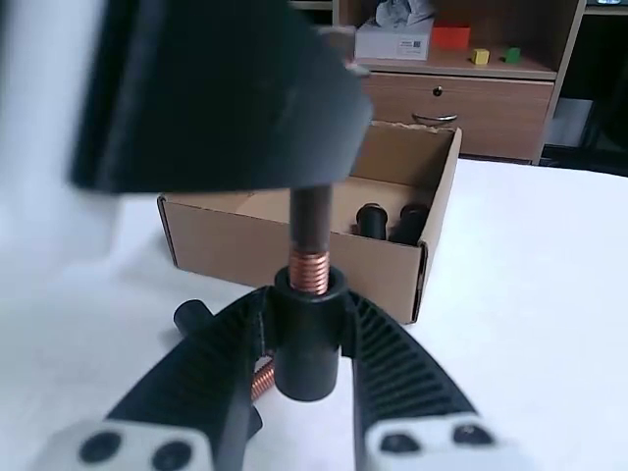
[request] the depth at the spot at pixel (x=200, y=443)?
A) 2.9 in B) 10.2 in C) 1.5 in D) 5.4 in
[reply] A)
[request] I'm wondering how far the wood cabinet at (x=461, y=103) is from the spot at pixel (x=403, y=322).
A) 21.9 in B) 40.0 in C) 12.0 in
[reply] B)
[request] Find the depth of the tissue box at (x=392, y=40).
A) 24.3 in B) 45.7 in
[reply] B)
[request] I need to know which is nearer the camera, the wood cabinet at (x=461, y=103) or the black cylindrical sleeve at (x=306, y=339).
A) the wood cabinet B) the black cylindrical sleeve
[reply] B)
